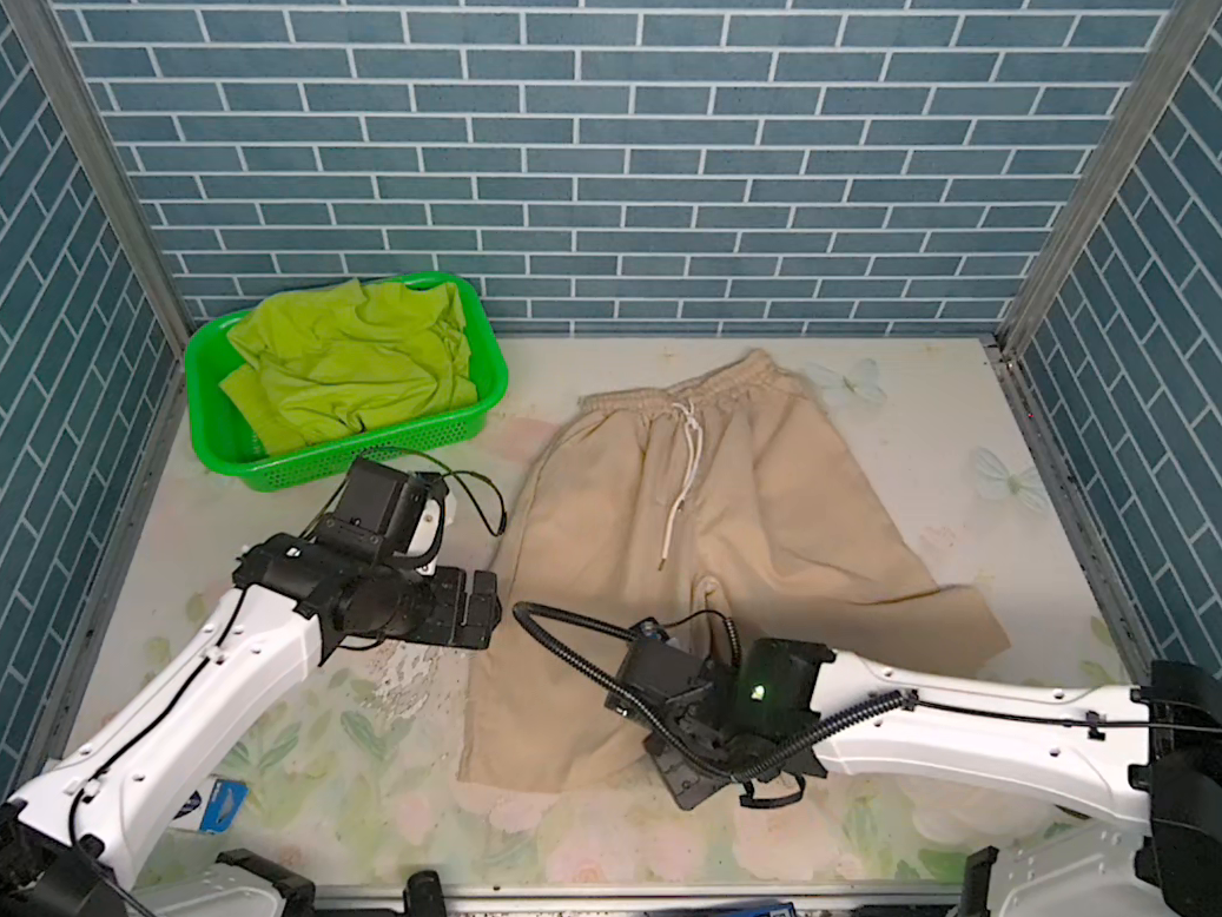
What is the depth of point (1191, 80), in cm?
93.5
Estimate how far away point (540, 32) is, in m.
0.940
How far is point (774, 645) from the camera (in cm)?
59.3
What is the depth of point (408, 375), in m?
1.128
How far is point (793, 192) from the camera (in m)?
1.097
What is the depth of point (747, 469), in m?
1.049
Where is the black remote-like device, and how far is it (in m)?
(427, 916), 0.750 m
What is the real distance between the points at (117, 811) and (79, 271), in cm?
79.2
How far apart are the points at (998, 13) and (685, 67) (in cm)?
33.6
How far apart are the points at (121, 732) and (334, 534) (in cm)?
20.9
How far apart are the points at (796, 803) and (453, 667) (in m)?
0.421
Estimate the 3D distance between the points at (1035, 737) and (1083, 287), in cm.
85.3
